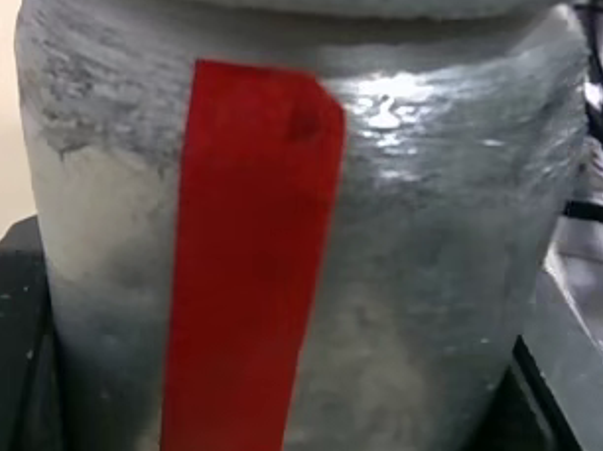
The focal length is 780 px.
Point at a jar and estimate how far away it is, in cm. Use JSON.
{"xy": [290, 357], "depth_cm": 5.8}
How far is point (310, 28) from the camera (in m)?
0.053
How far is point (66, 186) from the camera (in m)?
0.060
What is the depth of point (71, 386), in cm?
7.1
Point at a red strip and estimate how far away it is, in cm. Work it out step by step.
Location: (239, 357)
Endpoints: (166, 352), (297, 368)
Size in the image = √((297 − 166)² + (368 − 352)²) = 132 px
True size ≈ 1.0 cm
Depth = focal length × true size ÷ size in the image = 780 × 1.0 ÷ 132 = 5.9 cm
